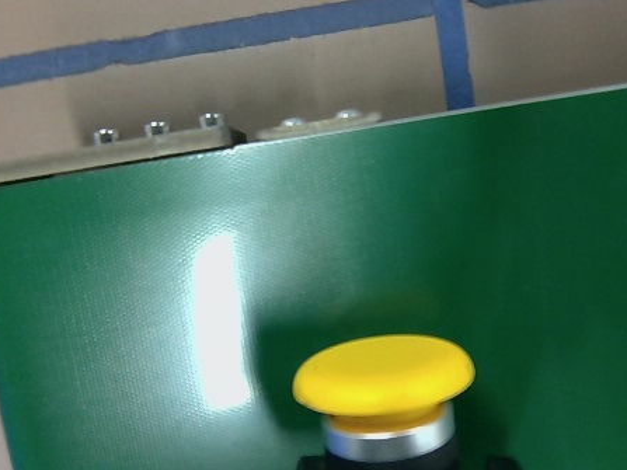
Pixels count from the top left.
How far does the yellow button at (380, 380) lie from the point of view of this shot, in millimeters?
142 mm from the camera.
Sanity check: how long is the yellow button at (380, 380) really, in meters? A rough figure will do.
0.04 m end to end.
